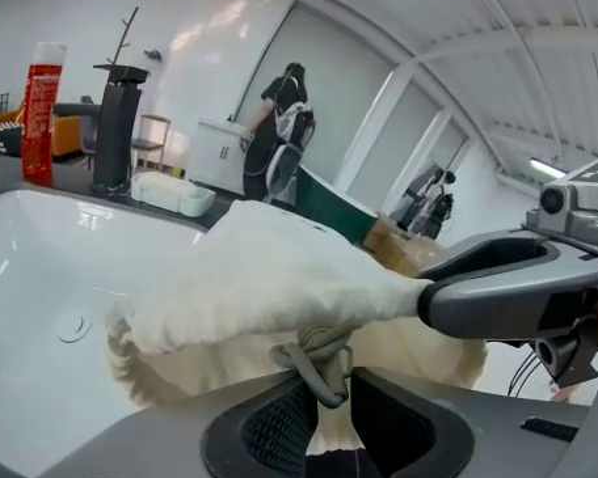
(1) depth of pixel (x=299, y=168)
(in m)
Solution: Depth: 2.369 meters.
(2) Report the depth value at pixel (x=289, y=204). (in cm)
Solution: That's 298.6 centimeters.
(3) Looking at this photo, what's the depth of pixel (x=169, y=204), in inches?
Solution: About 10.8 inches from the camera.
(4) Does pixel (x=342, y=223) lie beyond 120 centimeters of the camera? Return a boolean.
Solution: true
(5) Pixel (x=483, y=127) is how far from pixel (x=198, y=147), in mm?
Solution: Somewhere around 4381 millimeters.
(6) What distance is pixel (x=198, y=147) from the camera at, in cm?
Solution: 199.0 centimeters.
